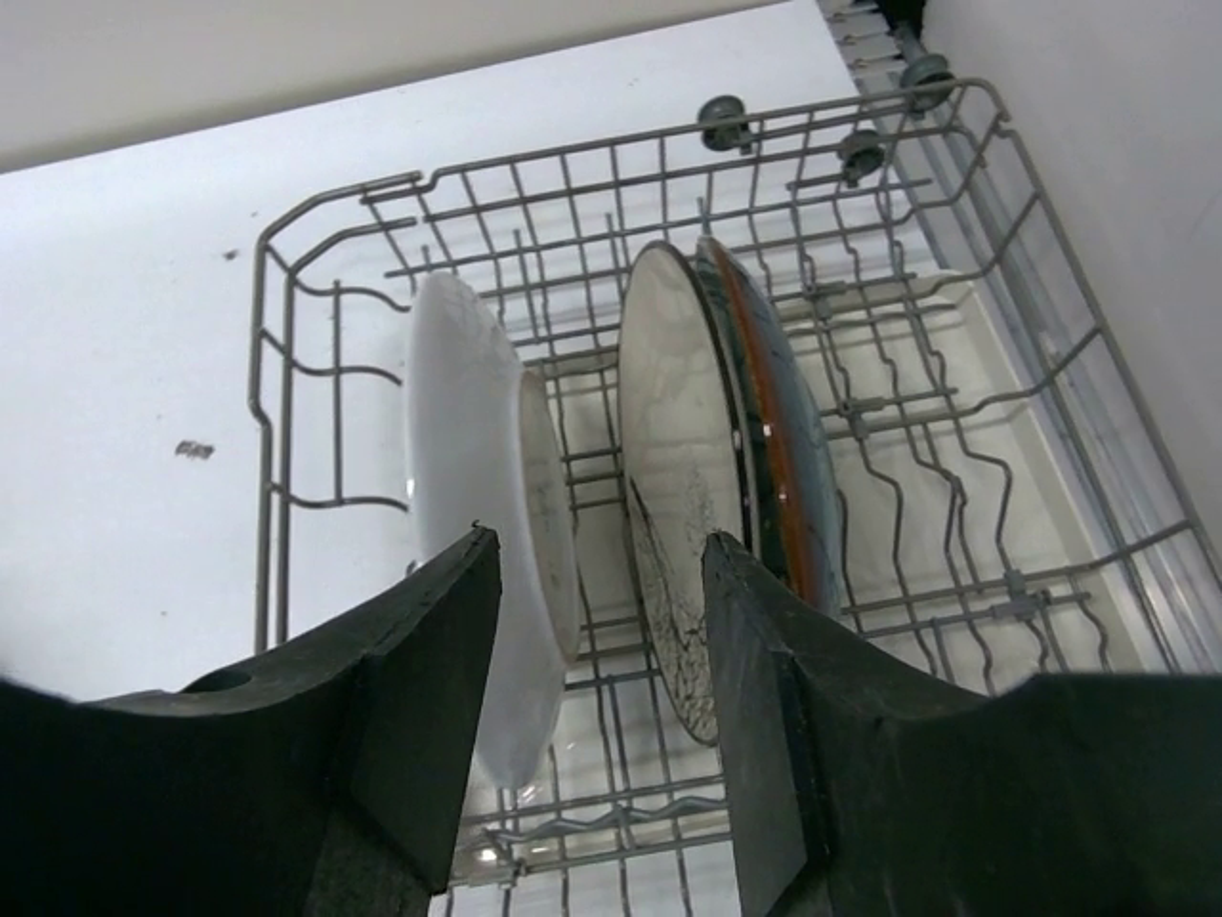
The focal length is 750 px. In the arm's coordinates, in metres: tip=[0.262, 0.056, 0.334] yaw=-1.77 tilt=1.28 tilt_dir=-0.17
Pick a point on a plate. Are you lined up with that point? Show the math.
Plate: at (482, 434)
Going straight down, the gripper lands at: (674, 684)
Offset right in the picture ≈ -0.054 m
Offset up in the picture ≈ 0.065 m
Picture right, in the arm's axes = (cos(yaw), sin(yaw)) = (cos(-1.77), sin(-1.77)) = (-0.198, -0.980)
Picture up, in the arm's axes = (-sin(yaw), cos(yaw)) = (0.980, -0.198)
Move = offset right × picture right + offset up × picture up = -0.054 × (-0.198, -0.980) + 0.065 × (0.980, -0.198) = (0.074, 0.040) m
Target = tip + move = (0.262, 0.056) + (0.074, 0.040) = (0.336, 0.096) m
Length of the move = √(0.074² + 0.040²) = 0.084 m
Lined up (within 0.02 m)? 0.084 ≥ 0.02, so no
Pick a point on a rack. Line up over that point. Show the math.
Rack: at (1024, 535)
Going straight down, the gripper lands at: (674, 684)
Offset right in the picture ≈ 0.196 m
Offset up in the picture ≈ 0.080 m
Picture right, in the arm's axes = (cos(yaw), sin(yaw)) = (cos(-1.77), sin(-1.77)) = (-0.198, -0.980)
Picture up, in the arm's axes = (-sin(yaw), cos(yaw)) = (0.980, -0.198)
Move = offset right × picture right + offset up × picture up = 0.196 × (-0.198, -0.980) + 0.080 × (0.980, -0.198) = (0.040, -0.208) m
Target = tip + move = (0.262, 0.056) + (0.040, -0.208) = (0.302, -0.152) m
Length of the move = √(0.040² + (-0.208)²) = 0.212 m
Lined up already (within 0.02 m)? 0.212 ≥ 0.02, so no
